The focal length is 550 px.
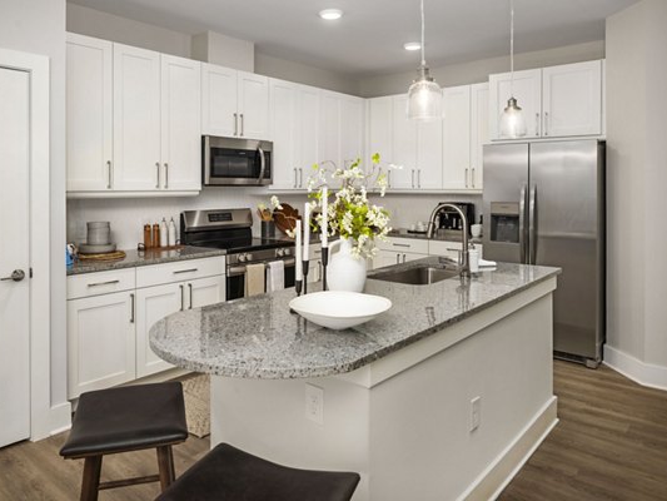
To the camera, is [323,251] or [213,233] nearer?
[323,251]

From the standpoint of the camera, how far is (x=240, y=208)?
16.3ft

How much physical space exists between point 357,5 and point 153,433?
3252 mm

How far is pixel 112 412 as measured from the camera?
1721 mm

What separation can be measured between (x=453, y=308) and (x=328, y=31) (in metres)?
3.12

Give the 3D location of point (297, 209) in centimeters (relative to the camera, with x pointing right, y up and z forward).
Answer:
(-37, 41, 557)

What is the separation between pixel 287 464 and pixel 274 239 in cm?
307

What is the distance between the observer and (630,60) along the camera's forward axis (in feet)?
13.2

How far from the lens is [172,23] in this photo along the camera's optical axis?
418 cm

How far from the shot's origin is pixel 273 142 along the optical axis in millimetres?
4821

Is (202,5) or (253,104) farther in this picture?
(253,104)

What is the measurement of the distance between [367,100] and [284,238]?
6.10ft

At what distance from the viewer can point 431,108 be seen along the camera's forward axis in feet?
8.66

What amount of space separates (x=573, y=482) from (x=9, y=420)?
9.42 ft

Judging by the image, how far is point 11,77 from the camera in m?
2.76

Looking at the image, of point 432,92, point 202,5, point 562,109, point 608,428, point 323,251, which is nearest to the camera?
point 323,251

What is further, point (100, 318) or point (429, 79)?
point (100, 318)

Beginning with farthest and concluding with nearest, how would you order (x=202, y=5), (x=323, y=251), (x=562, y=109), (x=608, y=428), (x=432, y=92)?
(x=562, y=109) → (x=202, y=5) → (x=608, y=428) → (x=432, y=92) → (x=323, y=251)

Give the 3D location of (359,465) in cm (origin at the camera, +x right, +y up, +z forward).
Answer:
(8, -67, 173)

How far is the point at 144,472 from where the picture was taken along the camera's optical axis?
2652 millimetres

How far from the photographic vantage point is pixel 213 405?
2165 mm

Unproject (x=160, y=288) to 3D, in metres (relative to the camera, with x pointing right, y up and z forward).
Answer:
(-1.18, -0.26, 3.71)

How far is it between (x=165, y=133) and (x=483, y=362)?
2756 millimetres
